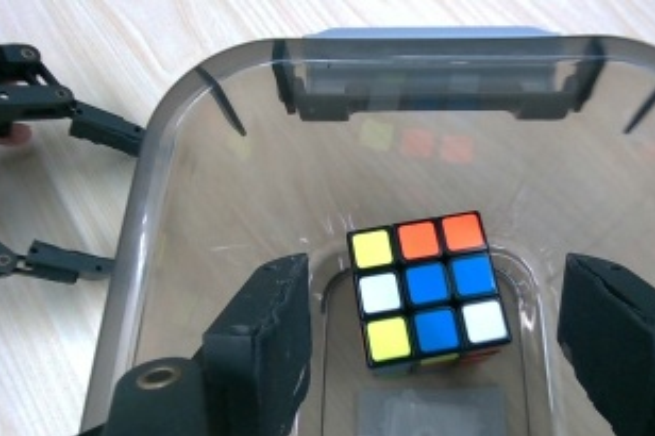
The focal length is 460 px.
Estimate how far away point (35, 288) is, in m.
0.25
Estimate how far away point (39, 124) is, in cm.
27.9
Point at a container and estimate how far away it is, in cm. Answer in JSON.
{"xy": [322, 137], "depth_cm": 17.0}
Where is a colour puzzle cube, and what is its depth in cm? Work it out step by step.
Pixel: (434, 324)
Opposite edges: (357, 305), (496, 283)
Size in pixels = √((496 − 357)² + (305 − 283)²) = 141 px
Real size ≈ 5.5 cm
Depth = focal length × real size / size in pixels = 460 × 5.5 / 141 = 17.9 cm
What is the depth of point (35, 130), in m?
0.28
